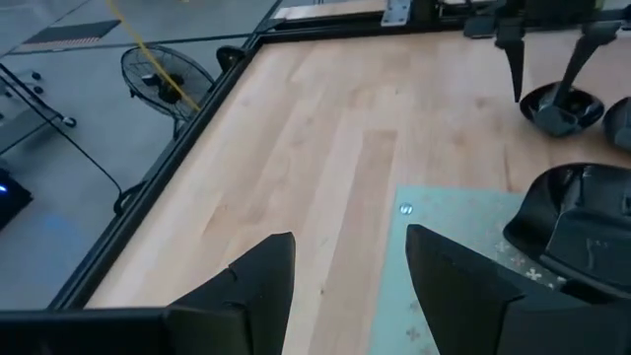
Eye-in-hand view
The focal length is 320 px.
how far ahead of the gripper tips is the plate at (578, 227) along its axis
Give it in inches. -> 3.1 in more.
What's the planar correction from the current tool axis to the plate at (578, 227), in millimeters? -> You'd move 151 mm to the right and 39 mm down.
